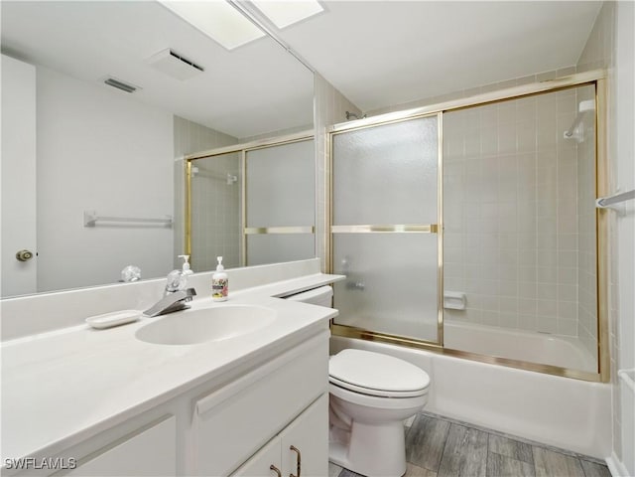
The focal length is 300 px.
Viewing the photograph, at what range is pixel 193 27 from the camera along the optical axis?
1.29 m

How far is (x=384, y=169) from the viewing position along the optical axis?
1.97 meters

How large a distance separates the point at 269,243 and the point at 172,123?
0.78 m

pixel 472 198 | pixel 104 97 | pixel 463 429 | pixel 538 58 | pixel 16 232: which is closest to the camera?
pixel 16 232

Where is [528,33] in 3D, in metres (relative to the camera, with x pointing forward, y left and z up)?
(1.72, -1.21, 1.18)

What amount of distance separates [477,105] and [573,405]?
5.36 ft

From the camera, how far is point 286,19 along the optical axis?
1.59m

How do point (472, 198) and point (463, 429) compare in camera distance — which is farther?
point (472, 198)

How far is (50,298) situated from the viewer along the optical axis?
0.84 meters

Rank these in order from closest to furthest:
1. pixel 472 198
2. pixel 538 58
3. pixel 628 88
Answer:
pixel 628 88
pixel 538 58
pixel 472 198

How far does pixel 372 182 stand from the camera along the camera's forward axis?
6.63 feet

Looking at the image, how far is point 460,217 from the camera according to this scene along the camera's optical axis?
8.09 ft

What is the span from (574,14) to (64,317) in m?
2.59

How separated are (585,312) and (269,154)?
2.22m

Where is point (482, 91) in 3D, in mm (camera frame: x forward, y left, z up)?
(2342, -1296, 1148)

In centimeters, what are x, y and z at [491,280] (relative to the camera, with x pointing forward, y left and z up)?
(236, -137, -33)

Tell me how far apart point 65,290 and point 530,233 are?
8.85 feet

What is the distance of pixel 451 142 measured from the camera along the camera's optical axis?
2471 millimetres

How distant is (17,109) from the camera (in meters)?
0.78

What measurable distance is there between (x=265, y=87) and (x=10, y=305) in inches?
59.2

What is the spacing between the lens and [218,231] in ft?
4.51

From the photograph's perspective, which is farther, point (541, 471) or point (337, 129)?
point (337, 129)

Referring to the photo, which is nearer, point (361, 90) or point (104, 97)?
point (104, 97)
